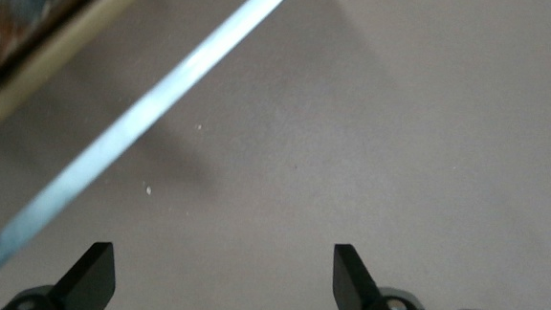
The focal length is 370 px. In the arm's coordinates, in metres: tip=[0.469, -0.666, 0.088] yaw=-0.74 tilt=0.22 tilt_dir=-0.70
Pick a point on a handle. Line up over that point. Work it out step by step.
Handle: pixel (178, 88)
Going straight down, the gripper lands at: (202, 203)
Gap right in the picture: about -0.018 m
Gap up in the picture: about 0.079 m
Picture right, in the arm's axes = (cos(yaw), sin(yaw)) = (cos(-0.74), sin(-0.74)) = (0.738, -0.674)
Picture up, in the arm's axes = (-sin(yaw), cos(yaw)) = (0.674, 0.738)
Move = gap right * picture right + gap up * picture up = -0.018 * (0.738, -0.674) + 0.079 * (0.674, 0.738) = (0.040, 0.070) m
Goal = tip + move = (0.469, -0.666) + (0.040, 0.070) = (0.509, -0.596) m
Length of the move = sqrt(0.040^2 + 0.070^2) = 0.081 m
Lined up before moving (within 0.02 m)? 0.081 >= 0.02, so no
